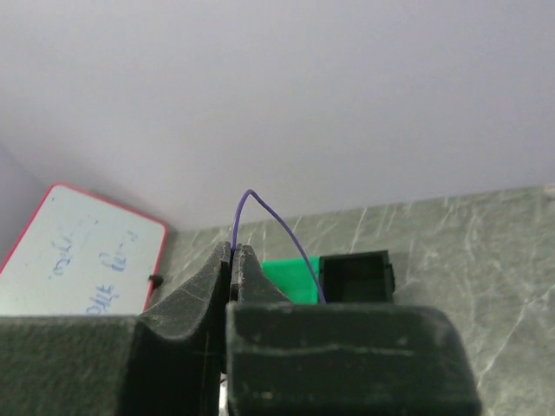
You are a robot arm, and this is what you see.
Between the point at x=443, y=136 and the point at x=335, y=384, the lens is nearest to the point at x=335, y=384.
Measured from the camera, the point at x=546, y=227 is 689 mm away.
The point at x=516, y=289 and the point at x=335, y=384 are 717 mm apart.
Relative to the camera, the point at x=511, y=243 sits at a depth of 689 mm.
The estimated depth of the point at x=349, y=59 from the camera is 621 mm.
